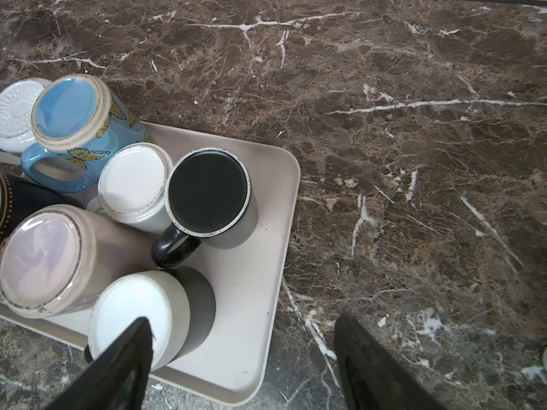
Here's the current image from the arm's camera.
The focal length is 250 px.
- In the image, which vertical direction moves the gripper away from the beige rectangular plastic tray at column 219, row 372?
= up
- Which way, left or right, should the beige rectangular plastic tray at column 219, row 372 be dragged across the image to reach the small white mug at column 136, row 171?
= left
- The beige rectangular plastic tray at column 219, row 372 is the target. Which way does the blue butterfly-printed mug at column 82, row 123 have to move in the image to reach it, right or left?
= right
- Vertical direction only, in the image: which way is the beige rectangular plastic tray at column 219, row 372 from the blue butterfly-printed mug at column 82, row 123, up or down?
= down
- In the image, should the beige rectangular plastic tray at column 219, row 372 move up or down to reach the small white mug at column 136, row 171?
= up
